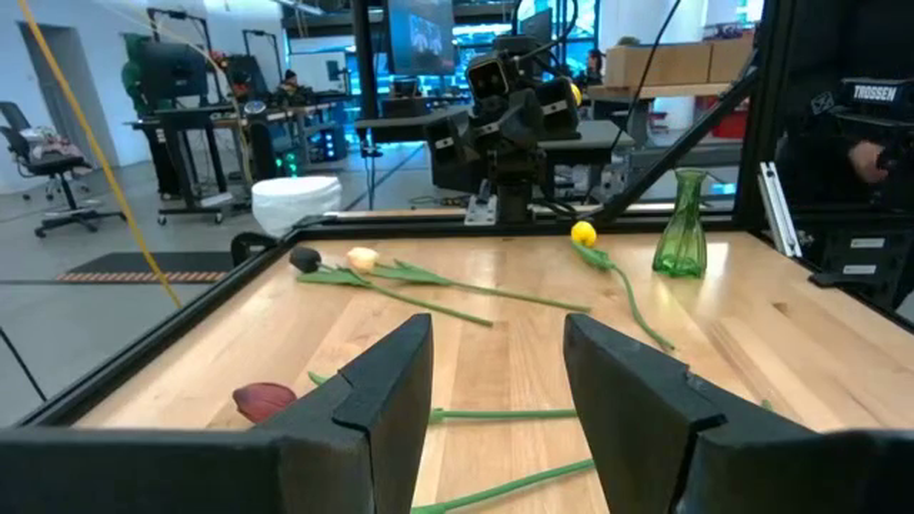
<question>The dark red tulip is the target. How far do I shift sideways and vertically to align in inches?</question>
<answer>left: 6.3 / down: 6.2</answer>
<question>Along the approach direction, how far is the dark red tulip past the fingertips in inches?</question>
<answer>7.5</answer>
